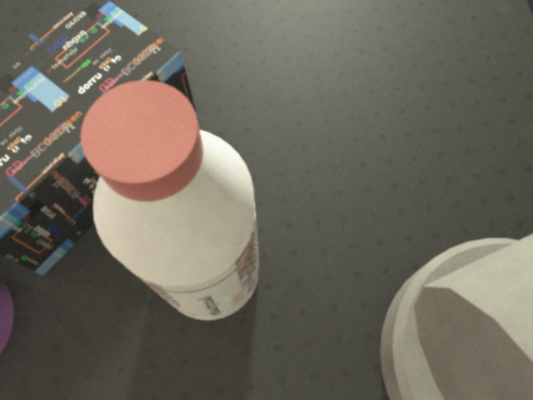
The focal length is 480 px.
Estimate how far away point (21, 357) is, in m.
0.26
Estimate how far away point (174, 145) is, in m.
0.12
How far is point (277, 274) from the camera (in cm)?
27.2
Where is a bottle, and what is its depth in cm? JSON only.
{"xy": [174, 206], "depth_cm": 13.9}
